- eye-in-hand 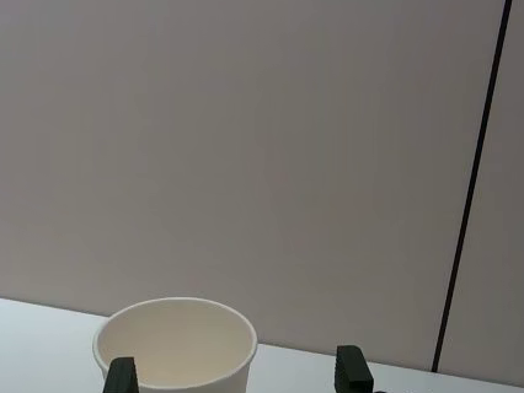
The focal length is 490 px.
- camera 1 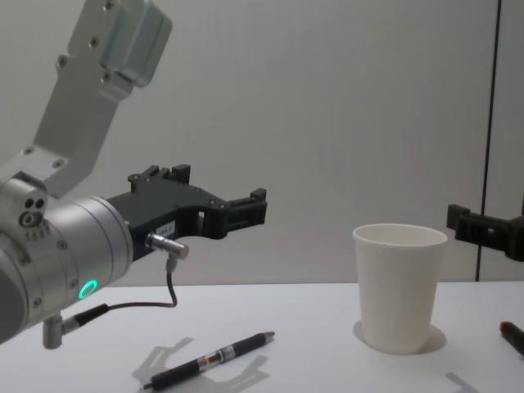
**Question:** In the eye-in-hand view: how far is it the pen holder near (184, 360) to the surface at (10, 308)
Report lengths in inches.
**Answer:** about 10.7 inches

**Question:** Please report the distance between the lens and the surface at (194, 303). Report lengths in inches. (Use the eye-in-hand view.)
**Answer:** about 12.1 inches

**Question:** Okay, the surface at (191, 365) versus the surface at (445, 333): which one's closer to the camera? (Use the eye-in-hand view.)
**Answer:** the surface at (191, 365)

